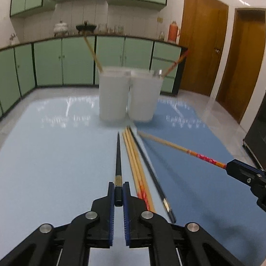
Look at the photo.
Give the depth of the point at (148, 73) relative to the camera.
A: 761 millimetres B: 373 millimetres

B

In this image, which is closer: the worktop at pixel (33, 165) or the point at (171, 122)?
A: the point at (171, 122) B: the worktop at pixel (33, 165)

B

In this photo, does the point at (85, 56) lie less than 3400 millimetres from the point the shot was taken from?
A: Yes B: No

A

How far off is the point at (204, 73) from whoever took this picture?
A: 2379 millimetres B: 4142 millimetres C: 7209 millimetres D: 1367 millimetres

A

Check the photo: how much farther is the point at (213, 58) than the point at (28, 110)?
A: 974 millimetres B: 1825 millimetres

B

What's the z-distance of the point at (74, 64) from the camera?
A: 1759 millimetres B: 2641 millimetres

A

